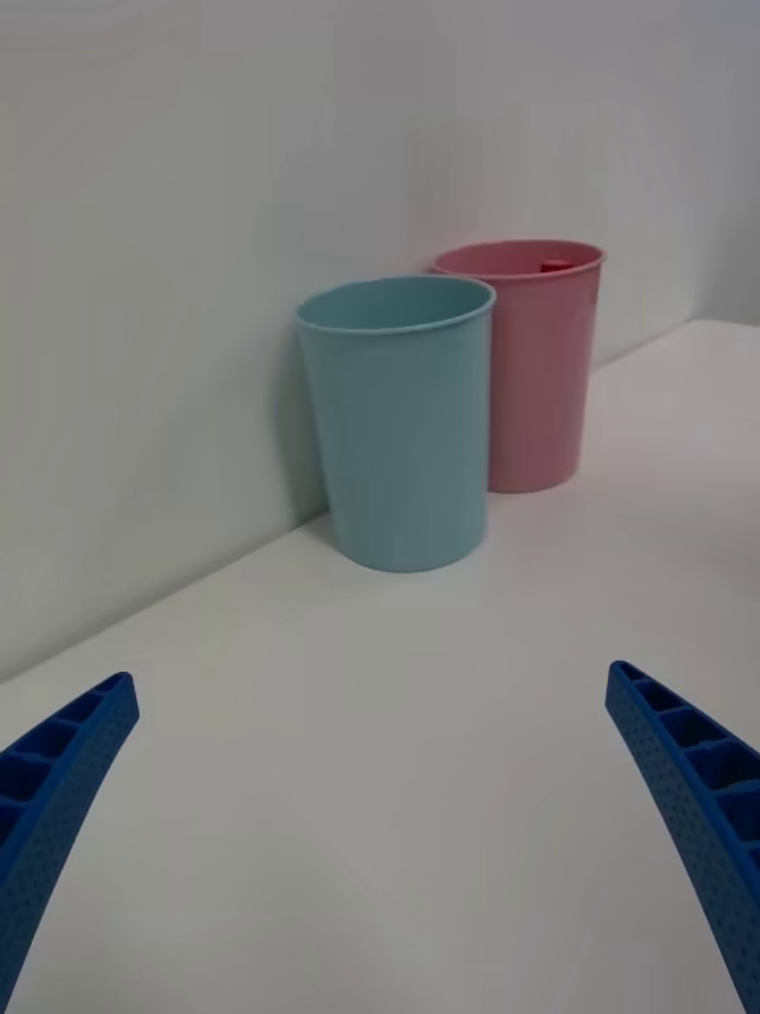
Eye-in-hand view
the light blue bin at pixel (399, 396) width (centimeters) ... 14
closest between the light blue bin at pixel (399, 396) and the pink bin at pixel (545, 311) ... light blue bin
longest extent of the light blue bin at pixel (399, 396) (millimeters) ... 267
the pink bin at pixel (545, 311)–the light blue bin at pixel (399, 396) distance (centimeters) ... 18
